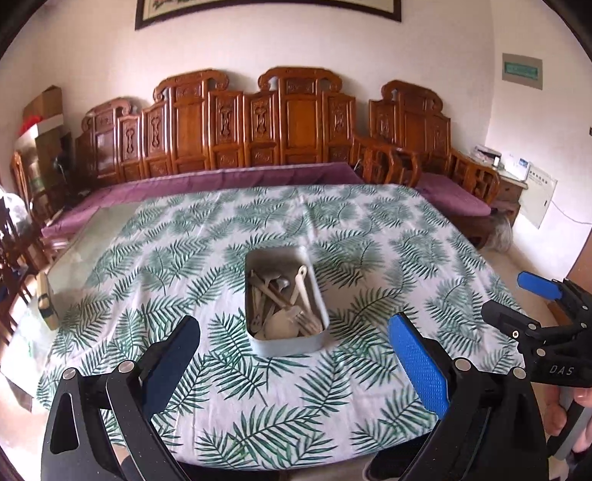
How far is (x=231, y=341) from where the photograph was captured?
0.351 metres

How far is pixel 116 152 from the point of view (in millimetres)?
1226

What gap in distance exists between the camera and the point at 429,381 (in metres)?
0.069

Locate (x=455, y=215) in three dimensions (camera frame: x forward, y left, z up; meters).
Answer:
(1.034, -0.845, 0.140)

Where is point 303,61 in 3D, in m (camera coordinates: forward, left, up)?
(1.177, -0.050, 1.134)

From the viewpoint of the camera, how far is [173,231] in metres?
0.608

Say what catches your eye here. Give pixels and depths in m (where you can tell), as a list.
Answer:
- leaf-print tablecloth [180,265]: 0.493 m
- small yellowish box [46,303]
- carved wooden bench [295,142]: 1.378 m
- grey metal tray [285,343]: 0.308 m

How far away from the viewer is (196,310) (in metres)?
0.396

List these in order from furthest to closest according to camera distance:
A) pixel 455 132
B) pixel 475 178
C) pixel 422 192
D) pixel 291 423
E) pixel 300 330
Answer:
pixel 455 132, pixel 475 178, pixel 422 192, pixel 300 330, pixel 291 423

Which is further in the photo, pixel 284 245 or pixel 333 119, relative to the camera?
pixel 333 119

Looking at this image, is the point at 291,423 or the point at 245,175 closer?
the point at 291,423

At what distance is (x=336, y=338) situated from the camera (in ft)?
1.186

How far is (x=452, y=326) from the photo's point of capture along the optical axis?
1.194 feet

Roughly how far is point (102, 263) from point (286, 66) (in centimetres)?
143.3

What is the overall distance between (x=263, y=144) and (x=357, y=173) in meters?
0.600

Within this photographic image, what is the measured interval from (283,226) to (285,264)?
0.164 metres

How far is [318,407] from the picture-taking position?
0.869ft

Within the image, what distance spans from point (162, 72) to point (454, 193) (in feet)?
6.595
